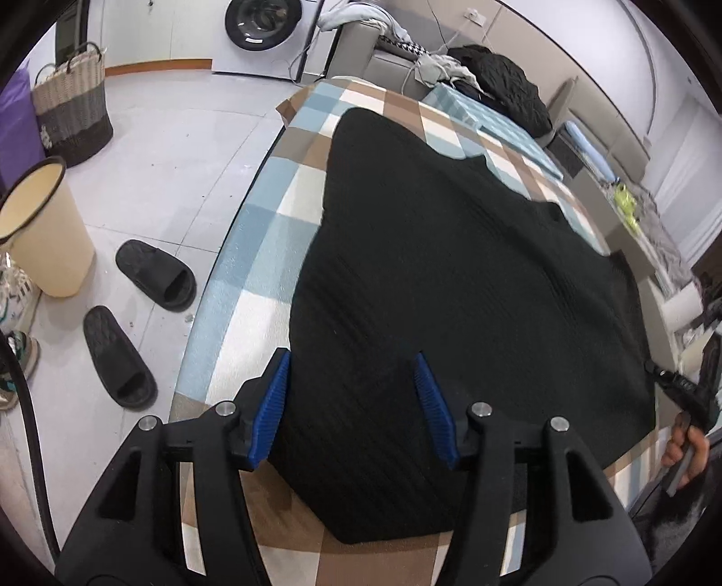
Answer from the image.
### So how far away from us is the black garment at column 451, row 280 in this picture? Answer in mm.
179

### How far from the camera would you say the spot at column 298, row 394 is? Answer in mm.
110

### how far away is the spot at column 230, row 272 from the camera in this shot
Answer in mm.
161

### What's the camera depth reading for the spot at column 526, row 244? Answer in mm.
234

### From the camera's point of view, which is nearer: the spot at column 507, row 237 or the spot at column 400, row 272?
spot at column 400, row 272

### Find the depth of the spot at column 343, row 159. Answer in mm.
207

